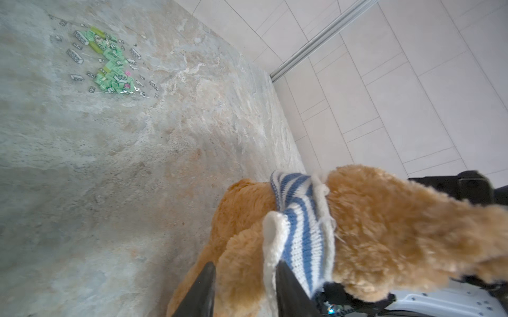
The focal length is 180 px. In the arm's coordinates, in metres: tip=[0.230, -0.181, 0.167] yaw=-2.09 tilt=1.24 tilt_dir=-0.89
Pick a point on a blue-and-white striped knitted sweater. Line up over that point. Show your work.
Blue-and-white striped knitted sweater: pixel (299, 241)
Spot straight below the gripper: (243, 271)
Offset right in the image ≈ 0.022 m
Offset up in the image ≈ 0.015 m
Image right, in the arm's axes = (cos(yaw), sin(yaw)) = (cos(-2.09), sin(-2.09)) = (-0.496, -0.868)
Image up, in the arm's axes = (-sin(yaw), cos(yaw)) = (0.868, -0.496)
Move = offset right * image right + offset up * image up = 0.022 * (-0.496, -0.868) + 0.015 * (0.868, -0.496) = (0.002, -0.027) m
Goal = tip + move = (0.230, -0.181) + (0.002, -0.027) = (0.232, -0.208) m
Distance to move = sqrt(0.002^2 + (-0.027)^2) = 0.027 m
Lined up already (within 0.02 m)? 0.027 >= 0.02, so no
